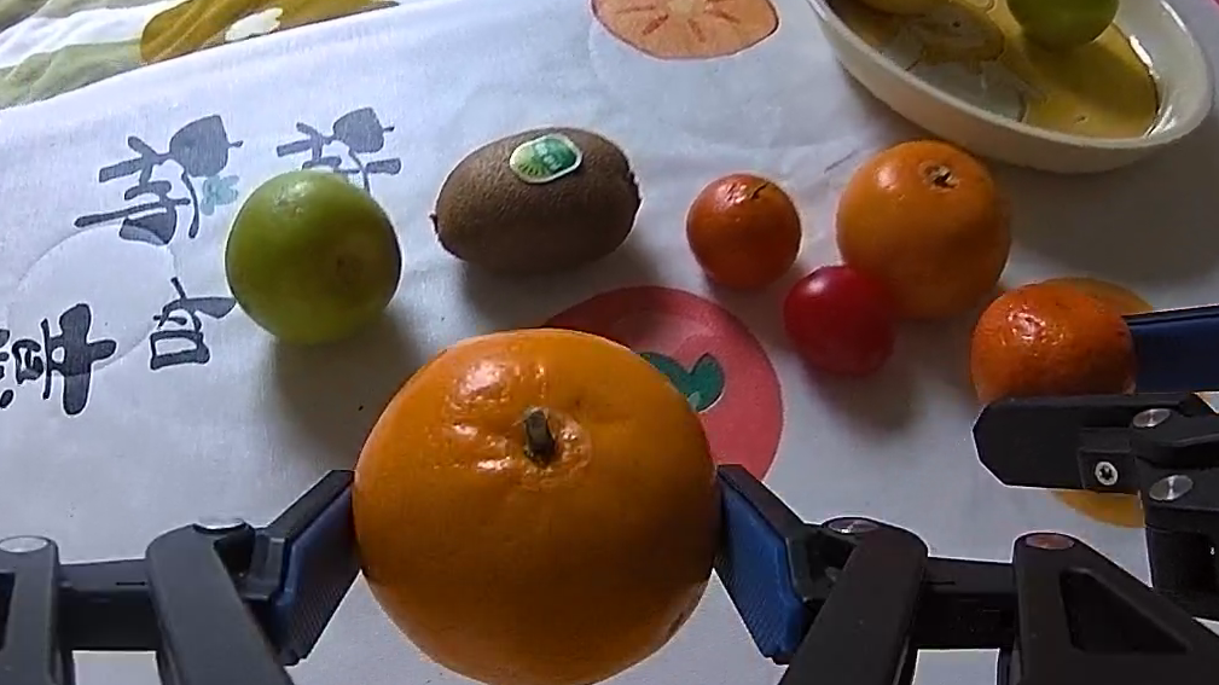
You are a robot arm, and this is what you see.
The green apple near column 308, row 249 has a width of 5.2 centimeters.
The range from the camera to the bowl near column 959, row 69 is 34.9 centimeters.
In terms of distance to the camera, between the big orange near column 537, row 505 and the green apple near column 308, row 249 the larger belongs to the green apple.
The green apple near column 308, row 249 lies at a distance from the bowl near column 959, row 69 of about 27.8 centimeters.
